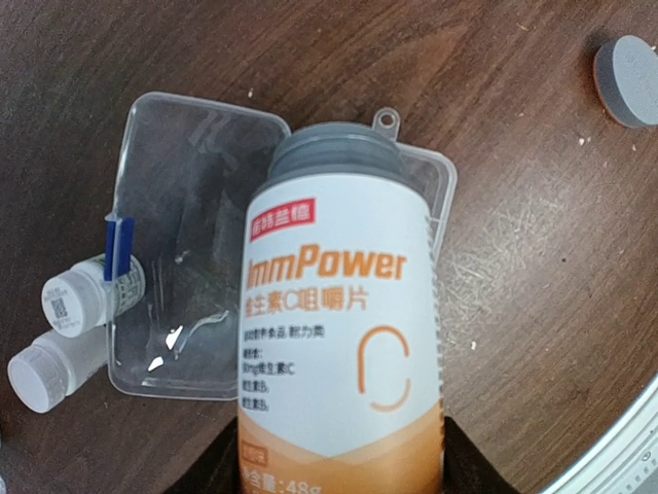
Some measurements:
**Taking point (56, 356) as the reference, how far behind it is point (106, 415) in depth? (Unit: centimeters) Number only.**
5.4

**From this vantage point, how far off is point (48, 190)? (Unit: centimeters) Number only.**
14.6

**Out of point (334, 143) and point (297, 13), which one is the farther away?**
point (297, 13)

